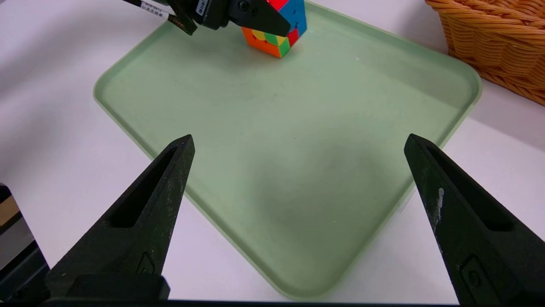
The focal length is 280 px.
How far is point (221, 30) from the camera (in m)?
0.372
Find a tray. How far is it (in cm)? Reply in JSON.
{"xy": [299, 120], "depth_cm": 28.3}
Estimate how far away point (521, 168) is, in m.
0.223
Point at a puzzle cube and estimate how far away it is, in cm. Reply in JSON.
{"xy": [275, 45], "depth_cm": 31.1}
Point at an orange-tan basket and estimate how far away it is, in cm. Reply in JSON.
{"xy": [494, 28], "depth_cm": 19.0}
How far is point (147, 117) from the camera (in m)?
0.329
